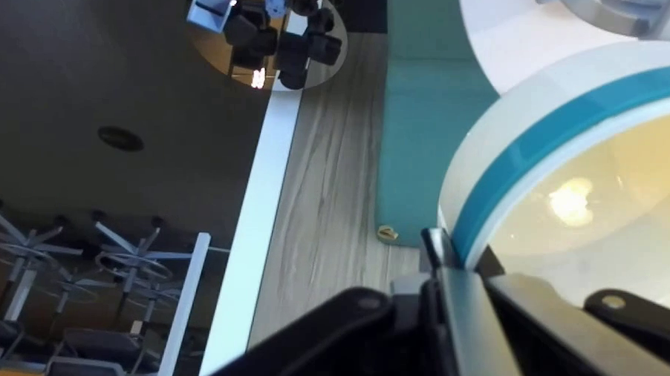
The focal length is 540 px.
- Find the distance between the spot at [160, 266] and the camera. Use metres. Reply in plain English.
- The spot at [160, 266] has a depth from the camera of 4.11 m.
- Find the distance between the spot at [123, 240] and the camera. Use metres. Reply in plain English.
- The spot at [123, 240] has a depth from the camera of 3.99 m.
- Find the distance between the spot at [11, 241] and the camera. Use metres. Reply in plain English.
- The spot at [11, 241] has a depth from the camera of 4.16 m.
- Find the distance between the spot at [449, 317] and the camera. Use metres. Reply in plain English.
- The spot at [449, 317] has a depth from the camera of 0.11 m.
- Find the distance between the spot at [15, 294] and the camera. Use metres. Reply in plain English.
- The spot at [15, 294] has a depth from the camera of 4.34 m.
- Find the distance between the spot at [104, 121] and the camera. Use metres. Reply in plain English.
- The spot at [104, 121] has a depth from the camera of 2.78 m.
- Distance of the spot at [160, 266] relative to the spot at [123, 240] in metres? Reply in plain English.
- The spot at [123, 240] and the spot at [160, 266] sit about 0.33 m from each other.
